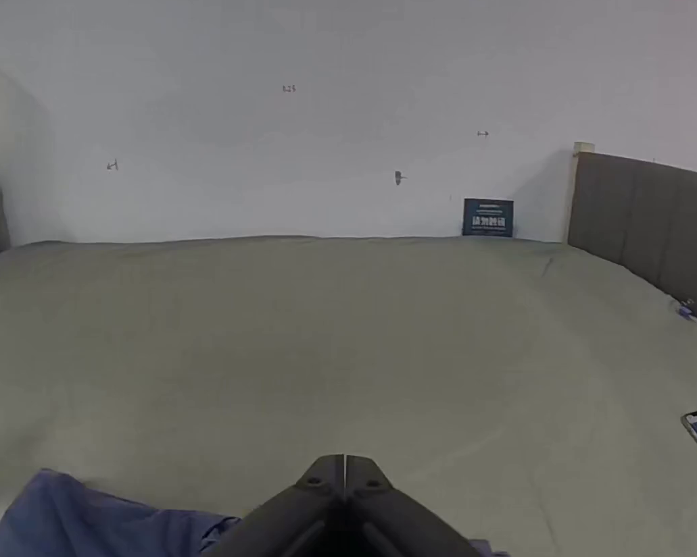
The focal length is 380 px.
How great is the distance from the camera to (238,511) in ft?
0.961

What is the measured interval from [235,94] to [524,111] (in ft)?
3.002

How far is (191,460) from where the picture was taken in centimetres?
34.3

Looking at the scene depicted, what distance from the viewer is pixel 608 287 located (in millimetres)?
722

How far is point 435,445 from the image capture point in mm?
373

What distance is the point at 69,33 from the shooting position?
0.965 meters

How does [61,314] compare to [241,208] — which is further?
[241,208]

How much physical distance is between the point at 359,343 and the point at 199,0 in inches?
46.35

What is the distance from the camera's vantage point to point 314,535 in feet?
0.232

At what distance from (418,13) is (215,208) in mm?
896

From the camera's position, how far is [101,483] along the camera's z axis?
29.7 cm

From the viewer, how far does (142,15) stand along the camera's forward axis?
969mm

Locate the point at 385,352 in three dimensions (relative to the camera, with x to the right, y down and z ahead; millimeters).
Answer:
(54, 107, 545)

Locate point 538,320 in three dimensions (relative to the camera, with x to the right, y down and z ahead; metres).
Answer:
(0.334, 0.072, 0.621)

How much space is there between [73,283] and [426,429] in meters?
0.884

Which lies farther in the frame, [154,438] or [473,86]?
[473,86]

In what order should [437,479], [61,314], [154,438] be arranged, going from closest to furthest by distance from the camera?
[437,479] < [154,438] < [61,314]

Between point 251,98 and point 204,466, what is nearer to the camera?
point 204,466

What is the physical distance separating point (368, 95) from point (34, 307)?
1.059 meters

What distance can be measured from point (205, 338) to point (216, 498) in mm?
312

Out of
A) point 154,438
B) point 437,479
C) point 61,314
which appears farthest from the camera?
point 61,314

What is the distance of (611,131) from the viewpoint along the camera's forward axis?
1.089 m

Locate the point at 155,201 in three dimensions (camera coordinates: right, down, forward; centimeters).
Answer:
(-65.5, -26.7, 119.2)
